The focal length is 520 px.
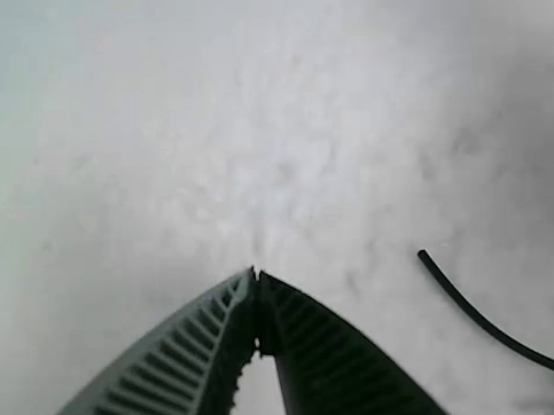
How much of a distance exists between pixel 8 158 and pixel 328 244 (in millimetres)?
134

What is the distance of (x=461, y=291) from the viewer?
0.17m

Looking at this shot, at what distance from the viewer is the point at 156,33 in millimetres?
223

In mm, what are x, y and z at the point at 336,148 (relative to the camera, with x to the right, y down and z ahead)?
(22, -22, 191)

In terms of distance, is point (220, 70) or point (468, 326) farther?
point (220, 70)

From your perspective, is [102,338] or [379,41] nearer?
[102,338]

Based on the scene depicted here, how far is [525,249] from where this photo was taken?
168mm

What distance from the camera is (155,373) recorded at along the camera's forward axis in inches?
3.63

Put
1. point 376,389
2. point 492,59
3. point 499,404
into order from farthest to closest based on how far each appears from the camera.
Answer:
1. point 492,59
2. point 499,404
3. point 376,389

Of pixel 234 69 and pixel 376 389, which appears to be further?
pixel 234 69

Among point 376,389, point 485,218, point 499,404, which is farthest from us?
point 485,218

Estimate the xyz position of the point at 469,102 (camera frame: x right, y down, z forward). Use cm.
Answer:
(7.0, -3.8, 19.0)

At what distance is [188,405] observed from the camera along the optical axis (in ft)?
0.28

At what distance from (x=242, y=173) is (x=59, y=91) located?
0.09 meters

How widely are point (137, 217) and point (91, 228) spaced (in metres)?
0.02

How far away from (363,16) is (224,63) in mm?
60

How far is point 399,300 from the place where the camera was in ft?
0.55

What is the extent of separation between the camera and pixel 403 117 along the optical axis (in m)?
0.19

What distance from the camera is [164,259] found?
0.18 meters

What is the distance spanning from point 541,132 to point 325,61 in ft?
0.27

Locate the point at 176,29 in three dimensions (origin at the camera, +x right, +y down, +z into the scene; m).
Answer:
(-0.044, -0.077, 0.222)

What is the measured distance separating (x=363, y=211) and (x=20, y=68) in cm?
16.3

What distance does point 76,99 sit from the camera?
21.7 cm
